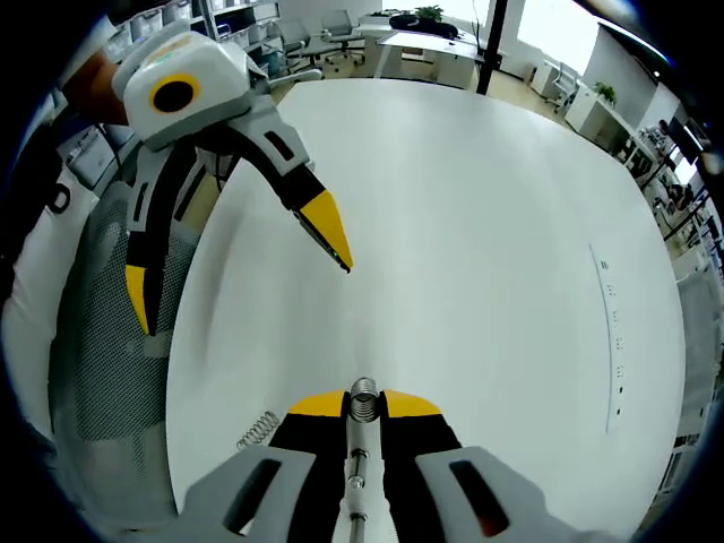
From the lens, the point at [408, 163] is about 30 cm away.
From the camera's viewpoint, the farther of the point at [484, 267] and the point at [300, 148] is the point at [484, 267].
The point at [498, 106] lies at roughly 40 cm from the camera.
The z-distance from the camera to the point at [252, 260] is 24 cm.
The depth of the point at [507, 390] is 19 cm.
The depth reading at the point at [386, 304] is 22 cm.
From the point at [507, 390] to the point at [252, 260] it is 30 cm.
